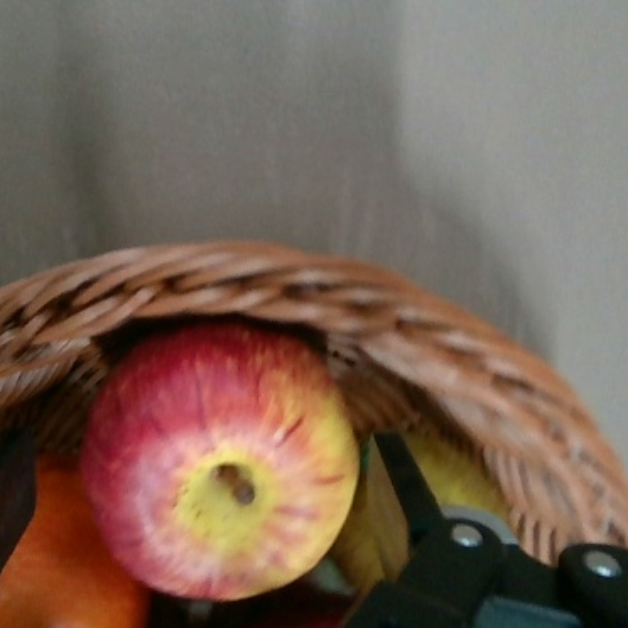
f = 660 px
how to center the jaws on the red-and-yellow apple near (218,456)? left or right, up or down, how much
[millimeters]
right by 5 and up by 10
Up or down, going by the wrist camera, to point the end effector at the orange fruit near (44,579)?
down
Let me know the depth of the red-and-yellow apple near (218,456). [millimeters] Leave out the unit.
152
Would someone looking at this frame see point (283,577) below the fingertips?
yes
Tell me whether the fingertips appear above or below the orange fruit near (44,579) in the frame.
above
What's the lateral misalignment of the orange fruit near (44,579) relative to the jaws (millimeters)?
left by 40
